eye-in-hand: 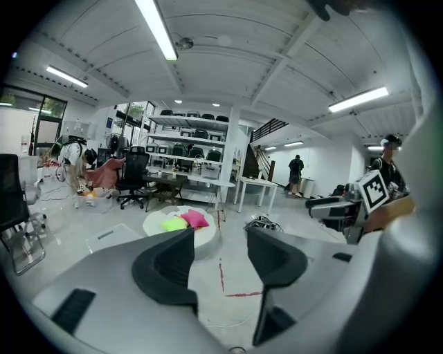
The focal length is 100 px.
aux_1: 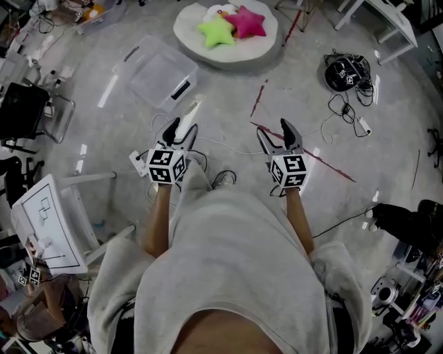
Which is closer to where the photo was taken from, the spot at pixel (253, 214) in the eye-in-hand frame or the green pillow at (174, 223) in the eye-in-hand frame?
the green pillow at (174, 223) in the eye-in-hand frame
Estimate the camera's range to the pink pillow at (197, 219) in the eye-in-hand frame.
about 1.17 m
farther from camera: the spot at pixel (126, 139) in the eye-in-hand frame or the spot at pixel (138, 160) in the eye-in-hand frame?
the spot at pixel (126, 139) in the eye-in-hand frame
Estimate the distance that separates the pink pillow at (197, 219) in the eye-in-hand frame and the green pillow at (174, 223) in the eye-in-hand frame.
about 0.27 m
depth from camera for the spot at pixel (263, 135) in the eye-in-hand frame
about 6.31 m
